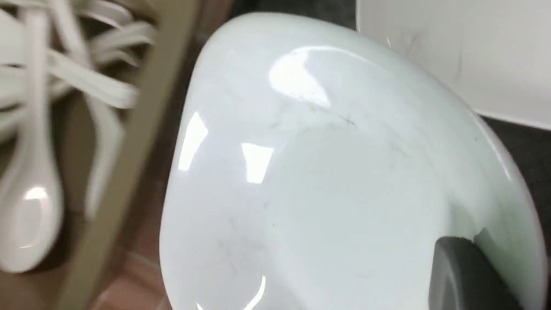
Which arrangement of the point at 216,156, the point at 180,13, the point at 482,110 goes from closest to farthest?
the point at 216,156 → the point at 180,13 → the point at 482,110

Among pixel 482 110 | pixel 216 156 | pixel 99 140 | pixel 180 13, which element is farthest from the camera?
pixel 99 140

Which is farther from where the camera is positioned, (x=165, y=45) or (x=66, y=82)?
(x=66, y=82)

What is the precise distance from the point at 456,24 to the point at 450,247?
179 millimetres

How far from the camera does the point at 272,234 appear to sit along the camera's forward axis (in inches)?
5.90

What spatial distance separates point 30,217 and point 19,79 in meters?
0.09

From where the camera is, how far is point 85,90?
28.8 centimetres

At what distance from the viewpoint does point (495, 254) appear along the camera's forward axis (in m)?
0.10

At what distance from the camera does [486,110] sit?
0.791ft

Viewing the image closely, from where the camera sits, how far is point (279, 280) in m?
0.15

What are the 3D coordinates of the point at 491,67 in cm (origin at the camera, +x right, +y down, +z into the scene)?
(10.9, -4.4, 24.5)

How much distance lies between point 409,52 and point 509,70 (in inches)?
1.98

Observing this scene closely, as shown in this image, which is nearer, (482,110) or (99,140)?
(482,110)

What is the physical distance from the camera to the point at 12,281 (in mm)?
319

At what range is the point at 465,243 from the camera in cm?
10.8

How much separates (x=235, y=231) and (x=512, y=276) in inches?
3.17

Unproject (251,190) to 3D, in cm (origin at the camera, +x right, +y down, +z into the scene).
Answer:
(-0.7, 1.1, 14.9)

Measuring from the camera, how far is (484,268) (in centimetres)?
9.8

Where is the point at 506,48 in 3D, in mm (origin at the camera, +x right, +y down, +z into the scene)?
(117, -54, 246)

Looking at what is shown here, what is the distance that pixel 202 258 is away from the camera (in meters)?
0.15

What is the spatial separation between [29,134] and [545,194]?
0.30m

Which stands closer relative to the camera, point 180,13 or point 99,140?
point 180,13

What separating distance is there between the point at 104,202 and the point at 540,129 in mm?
212
